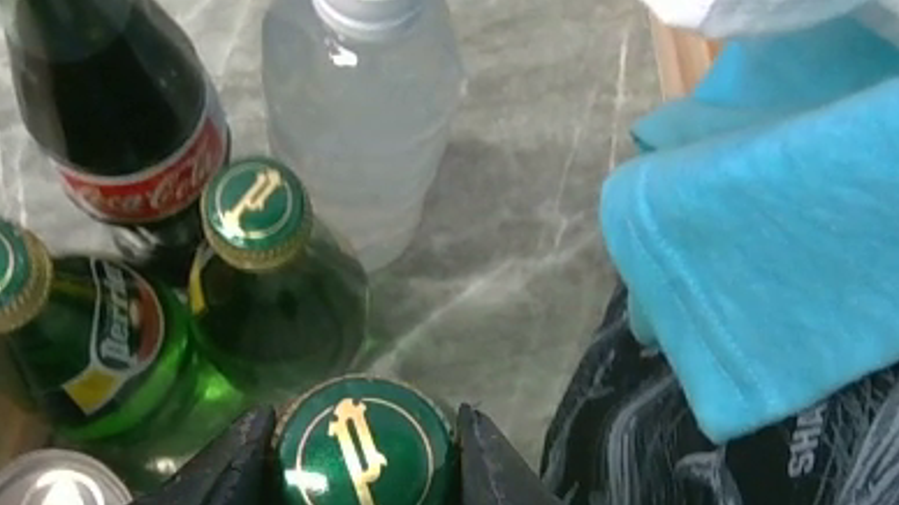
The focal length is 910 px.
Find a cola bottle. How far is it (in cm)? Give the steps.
Position in the image: (114, 93)
Edges: (16, 94), (156, 3)
Size in pixels = √((156 − 16)² + (94 − 3)²) = 167 px
Real size ≈ 4.5 cm
Distance from the camera = focal length × real size / size in pixels = 910 × 4.5 / 167 = 24.5 cm
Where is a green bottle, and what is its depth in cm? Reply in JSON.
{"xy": [367, 480], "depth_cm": 12.5}
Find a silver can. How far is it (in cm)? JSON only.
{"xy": [52, 492], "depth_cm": 26.3}
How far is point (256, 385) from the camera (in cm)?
33.0
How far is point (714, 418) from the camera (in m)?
0.198
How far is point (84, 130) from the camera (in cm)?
25.2
